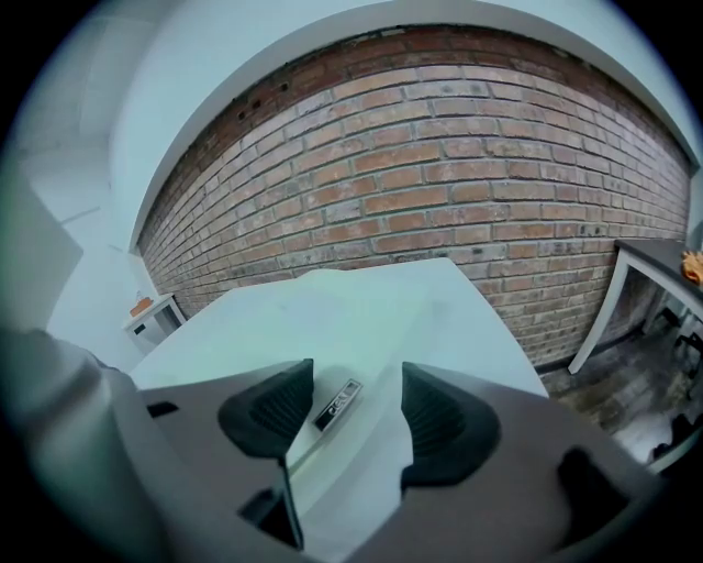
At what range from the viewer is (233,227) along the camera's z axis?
1.964 feet

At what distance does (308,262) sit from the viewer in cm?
58.6

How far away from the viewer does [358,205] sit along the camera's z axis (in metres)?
0.456

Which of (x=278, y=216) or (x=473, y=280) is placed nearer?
(x=473, y=280)

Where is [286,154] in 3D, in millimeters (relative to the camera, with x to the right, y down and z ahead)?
(-216, -401, 427)

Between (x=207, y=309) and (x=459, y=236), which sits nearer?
(x=459, y=236)

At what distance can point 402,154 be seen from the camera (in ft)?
1.200

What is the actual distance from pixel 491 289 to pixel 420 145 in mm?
492

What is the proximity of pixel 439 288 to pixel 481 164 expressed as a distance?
14.63 inches

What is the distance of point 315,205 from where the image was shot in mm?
485

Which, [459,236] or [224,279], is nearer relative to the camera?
[459,236]

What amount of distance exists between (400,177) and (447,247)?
0.792 feet

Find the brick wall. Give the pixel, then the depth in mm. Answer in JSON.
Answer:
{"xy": [438, 166], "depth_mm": 357}

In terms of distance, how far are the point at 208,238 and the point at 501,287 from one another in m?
1.278

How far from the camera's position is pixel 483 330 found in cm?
17.7

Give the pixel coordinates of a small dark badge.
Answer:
[337, 405]

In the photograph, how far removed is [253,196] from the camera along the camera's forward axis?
0.516 m

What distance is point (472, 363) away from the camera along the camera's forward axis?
0.480 feet

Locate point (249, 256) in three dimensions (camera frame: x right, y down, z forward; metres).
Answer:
(-0.454, -0.107, 0.647)
